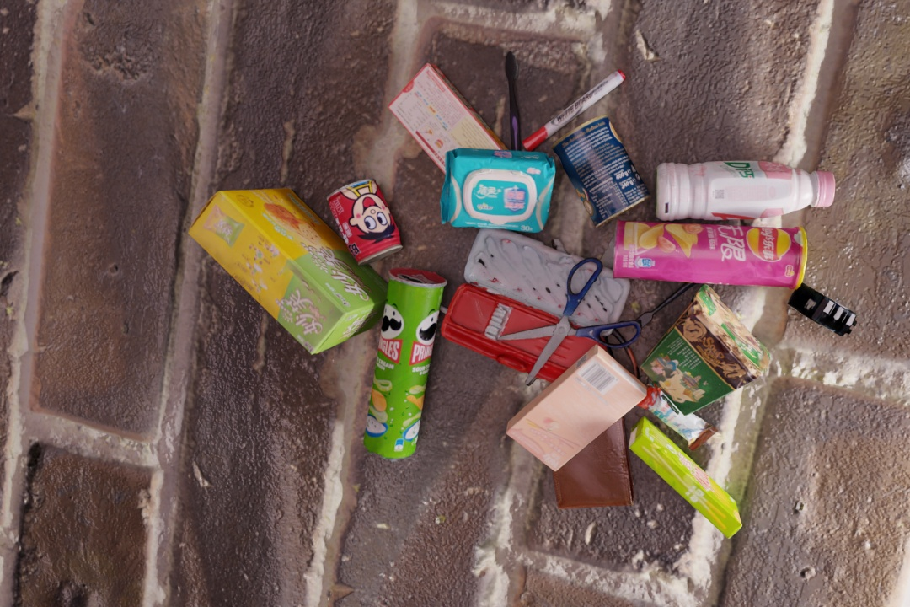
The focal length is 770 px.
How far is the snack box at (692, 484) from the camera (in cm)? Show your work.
Edge pixels: (633, 429), (741, 527)
Physical size across the view ≈ 17.5 cm
Size in pixels = √((741 - 633)² + (527 - 429)²) = 146 px
Depth = focal length × physical size / size in pixels = 770 × 17.5 / 146 = 92.3 cm
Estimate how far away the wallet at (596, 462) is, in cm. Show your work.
Edge pixels: (621, 418), (620, 506)
Physical size across the view ≈ 11.1 cm
Size in pixels = √((621 - 620)² + (506 - 418)²) = 88 px
Depth = focal length × physical size / size in pixels = 770 × 11.1 / 88 = 97.1 cm
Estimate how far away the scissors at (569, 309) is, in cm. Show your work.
Edge pixels: (495, 338), (602, 266)
Physical size across the view ≈ 15.2 cm
Size in pixels = √((602 - 495)² + (338 - 266)²) = 129 px
Depth = focal length × physical size / size in pixels = 770 × 15.2 / 129 = 90.7 cm
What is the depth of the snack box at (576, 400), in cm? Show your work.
Edge pixels: (528, 451), (624, 367)
Physical size across the view ≈ 15.2 cm
Size in pixels = √((624 - 528)² + (451 - 367)²) = 128 px
Depth = focal length × physical size / size in pixels = 770 × 15.2 / 128 = 91.4 cm
